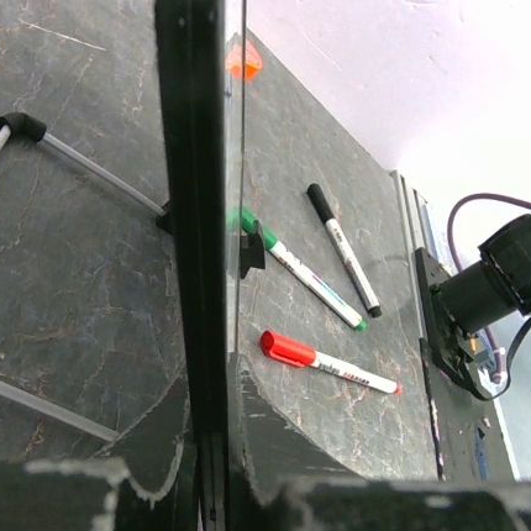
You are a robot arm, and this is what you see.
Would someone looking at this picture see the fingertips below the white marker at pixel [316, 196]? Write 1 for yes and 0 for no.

1.

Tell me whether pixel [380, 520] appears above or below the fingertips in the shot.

Pixel [380, 520] appears below the fingertips in the shot.

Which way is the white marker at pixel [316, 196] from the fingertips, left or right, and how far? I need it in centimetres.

Looks like 9.2cm right.

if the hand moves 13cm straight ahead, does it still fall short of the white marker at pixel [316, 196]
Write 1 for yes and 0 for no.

1

